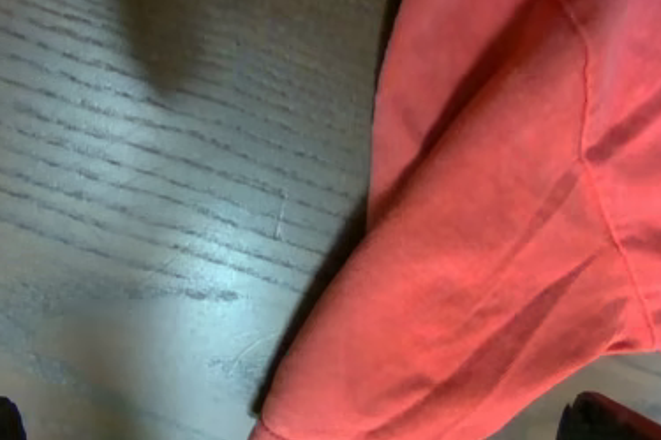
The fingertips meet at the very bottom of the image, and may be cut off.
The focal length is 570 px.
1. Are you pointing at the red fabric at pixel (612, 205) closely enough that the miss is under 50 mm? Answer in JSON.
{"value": false}
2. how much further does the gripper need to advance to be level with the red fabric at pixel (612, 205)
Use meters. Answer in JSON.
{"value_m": 0.095}
